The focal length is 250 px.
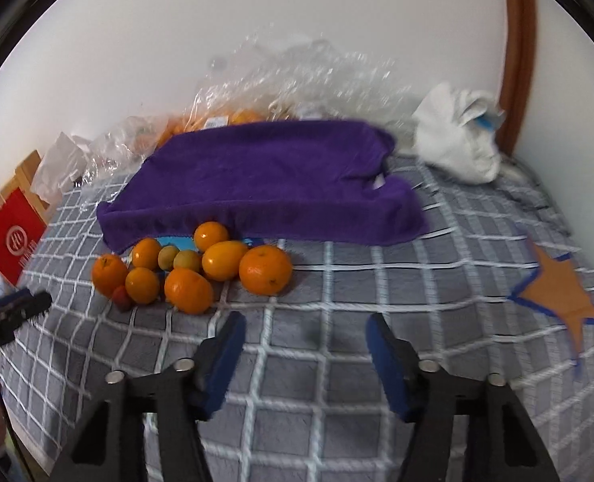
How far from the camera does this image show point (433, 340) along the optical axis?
0.150 meters

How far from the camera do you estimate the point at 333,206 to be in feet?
0.681

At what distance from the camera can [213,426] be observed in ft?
0.400

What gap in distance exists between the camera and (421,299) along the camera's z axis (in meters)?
0.174

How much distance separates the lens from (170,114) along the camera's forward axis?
45.2 centimetres

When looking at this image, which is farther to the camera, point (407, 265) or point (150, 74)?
point (150, 74)

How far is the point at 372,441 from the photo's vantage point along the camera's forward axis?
10.8cm

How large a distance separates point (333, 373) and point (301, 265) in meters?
0.094

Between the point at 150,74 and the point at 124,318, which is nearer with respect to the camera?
the point at 124,318

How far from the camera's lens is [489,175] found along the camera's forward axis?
9.95 inches

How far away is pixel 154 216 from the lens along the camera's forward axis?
0.225 m

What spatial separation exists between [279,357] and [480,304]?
6.47 inches

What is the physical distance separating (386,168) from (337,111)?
0.176m

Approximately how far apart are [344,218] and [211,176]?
202 millimetres

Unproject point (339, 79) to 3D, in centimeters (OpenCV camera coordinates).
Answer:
(7.5, -29.6, 37.8)

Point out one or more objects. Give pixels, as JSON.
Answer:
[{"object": "orange star", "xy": [557, 297]}]

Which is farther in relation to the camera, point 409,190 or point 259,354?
point 409,190

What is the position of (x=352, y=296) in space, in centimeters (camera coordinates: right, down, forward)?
(4.3, 4.2, 18.3)
